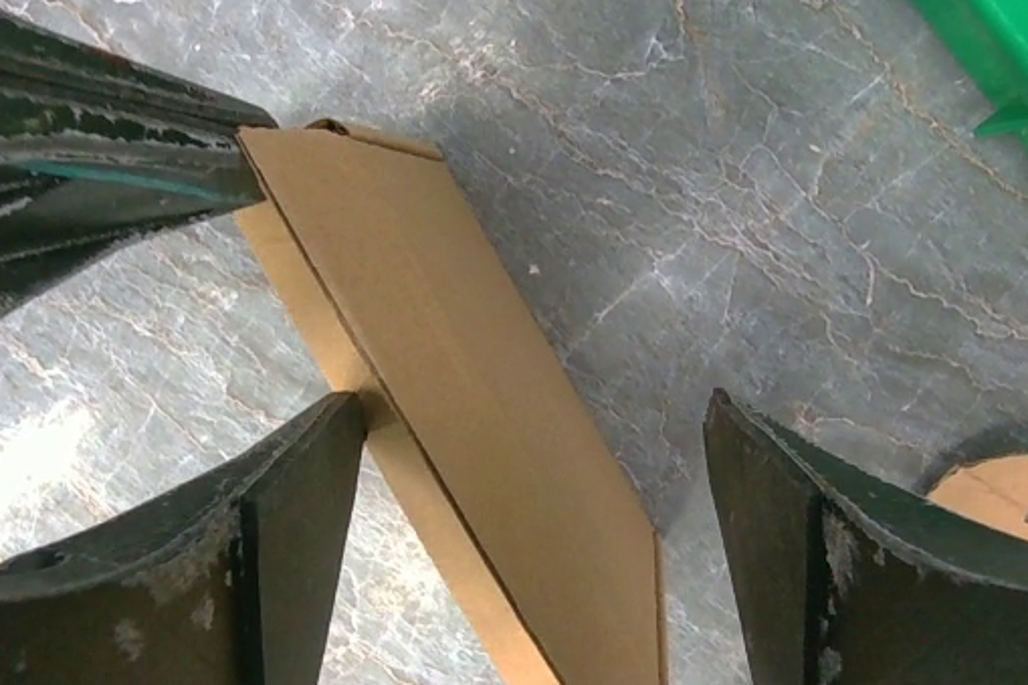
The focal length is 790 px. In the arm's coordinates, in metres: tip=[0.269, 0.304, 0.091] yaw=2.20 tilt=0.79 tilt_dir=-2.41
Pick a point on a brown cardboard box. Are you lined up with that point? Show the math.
Brown cardboard box: at (520, 504)
Where the gripper would land, going straight down: (558, 356)
Gap right in the picture: about -0.003 m
Gap up in the picture: about -0.020 m
Picture right, in the arm's axes = (cos(yaw), sin(yaw)) = (cos(2.20), sin(2.20)) = (-0.589, 0.808)
Picture up, in the arm's axes = (-sin(yaw), cos(yaw)) = (-0.808, -0.589)
Move = gap right * picture right + gap up * picture up = -0.003 * (-0.589, 0.808) + (-0.020) * (-0.808, -0.589) = (0.018, 0.009) m
Target = tip + move = (0.269, 0.304) + (0.018, 0.009) = (0.287, 0.313) m
Distance to move = sqrt(0.018^2 + 0.009^2) = 0.02012 m
Lined up (within 0.02 m)? 0.02012 >= 0.02, so no
